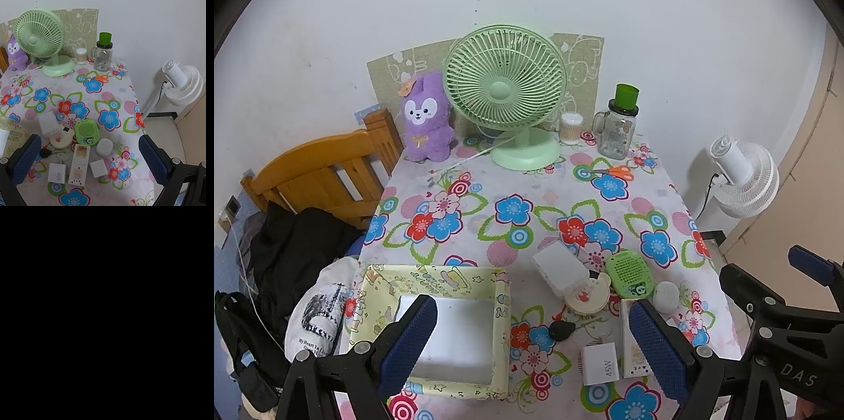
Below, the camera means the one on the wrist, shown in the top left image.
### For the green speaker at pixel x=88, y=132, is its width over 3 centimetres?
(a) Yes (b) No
(a) Yes

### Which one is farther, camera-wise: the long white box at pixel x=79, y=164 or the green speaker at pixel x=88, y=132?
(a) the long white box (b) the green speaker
(b) the green speaker

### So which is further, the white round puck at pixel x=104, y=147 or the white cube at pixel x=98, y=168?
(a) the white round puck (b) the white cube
(a) the white round puck

